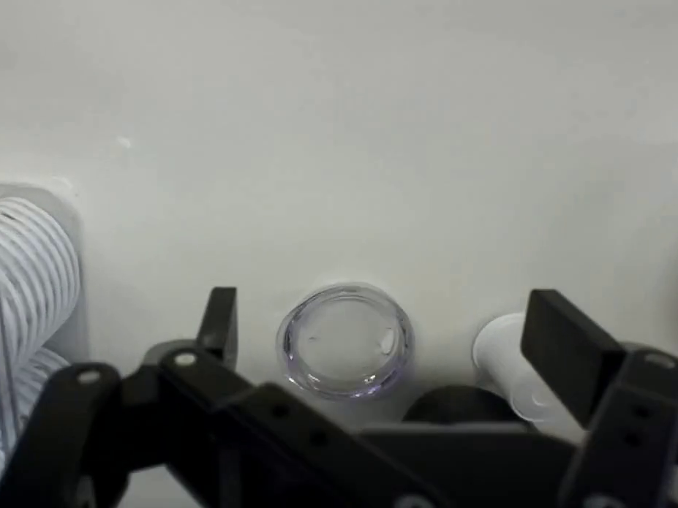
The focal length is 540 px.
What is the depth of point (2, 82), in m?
0.289
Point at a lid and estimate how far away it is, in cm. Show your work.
Position in the image: (348, 341)
Edge pixels: (277, 345), (413, 339)
Apparent span = sqrt((413 - 277)^2 + (345 - 339)^2) = 136 px
True span ≈ 8.3 cm
Depth = focal length * true span / apparent span = 540 * 8.3 / 136 = 33.0 cm
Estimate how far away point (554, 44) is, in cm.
26.9
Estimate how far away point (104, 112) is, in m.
0.292
